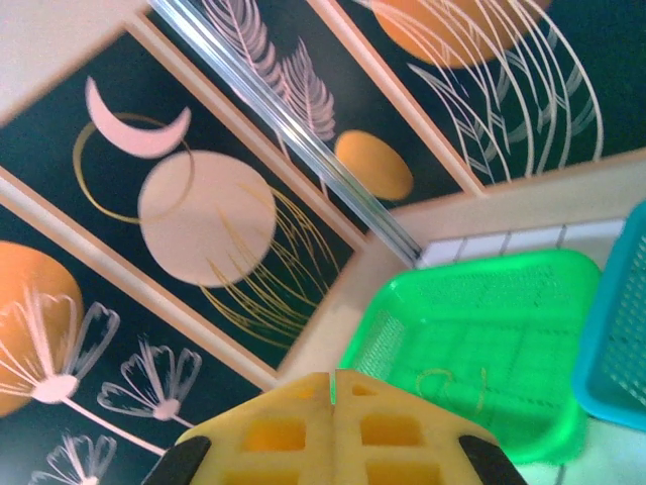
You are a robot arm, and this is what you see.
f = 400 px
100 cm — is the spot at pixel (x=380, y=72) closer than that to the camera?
Yes.
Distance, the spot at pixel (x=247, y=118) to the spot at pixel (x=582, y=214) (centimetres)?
Approx. 61.3 cm.
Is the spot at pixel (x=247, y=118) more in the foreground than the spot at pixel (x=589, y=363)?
No.
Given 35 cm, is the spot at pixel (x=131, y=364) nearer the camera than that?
No.
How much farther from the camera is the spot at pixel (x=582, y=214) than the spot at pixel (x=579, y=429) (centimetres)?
Approx. 20.0 cm.
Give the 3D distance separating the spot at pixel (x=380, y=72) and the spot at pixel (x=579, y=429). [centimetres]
Approx. 52.7 cm.
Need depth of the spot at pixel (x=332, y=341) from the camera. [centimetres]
Approx. 84.6 cm.
